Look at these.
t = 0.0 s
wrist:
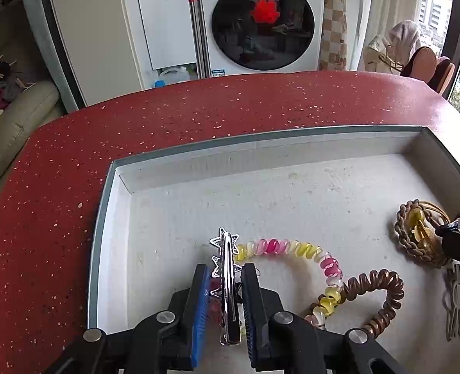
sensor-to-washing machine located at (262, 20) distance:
91.6 cm
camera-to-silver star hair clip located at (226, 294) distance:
10.6 cm
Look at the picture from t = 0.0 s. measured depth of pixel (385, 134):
18.1 cm
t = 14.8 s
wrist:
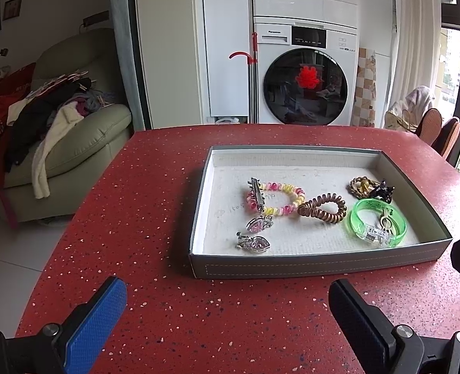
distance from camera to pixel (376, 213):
26.8 cm
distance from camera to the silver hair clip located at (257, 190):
29.1 cm
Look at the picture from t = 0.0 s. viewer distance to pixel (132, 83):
81.3 cm
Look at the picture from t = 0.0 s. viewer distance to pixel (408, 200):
16.2 cm
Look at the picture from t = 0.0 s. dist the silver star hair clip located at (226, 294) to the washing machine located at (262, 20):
116.7 cm
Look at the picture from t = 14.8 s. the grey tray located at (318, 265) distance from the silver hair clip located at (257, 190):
12.5 cm
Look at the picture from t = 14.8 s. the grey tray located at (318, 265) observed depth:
19.3 cm
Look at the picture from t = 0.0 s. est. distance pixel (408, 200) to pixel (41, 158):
40.0 cm
